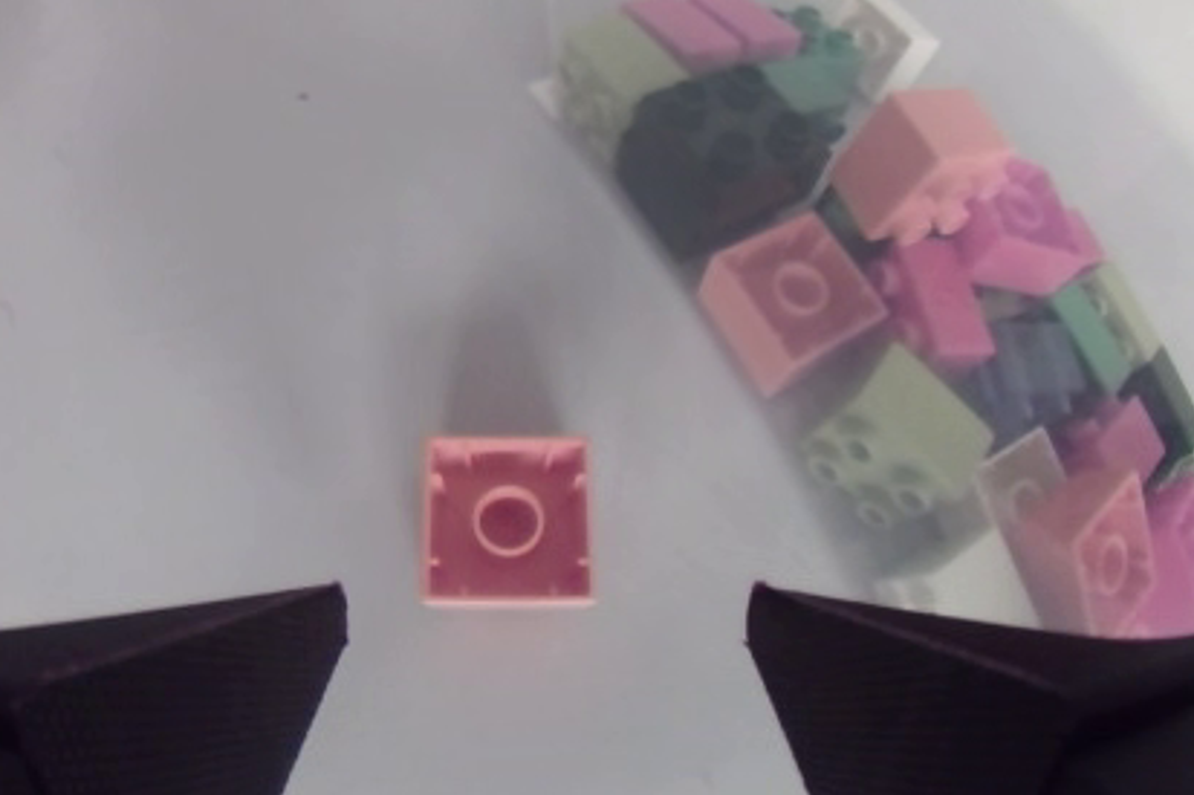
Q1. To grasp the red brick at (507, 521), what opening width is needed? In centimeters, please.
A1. 3.1 centimeters

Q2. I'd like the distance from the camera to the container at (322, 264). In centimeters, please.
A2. 16.0 centimeters

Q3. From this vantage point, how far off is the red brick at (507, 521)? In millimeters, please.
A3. 123 millimeters

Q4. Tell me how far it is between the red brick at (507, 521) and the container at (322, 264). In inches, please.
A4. 3.4 inches

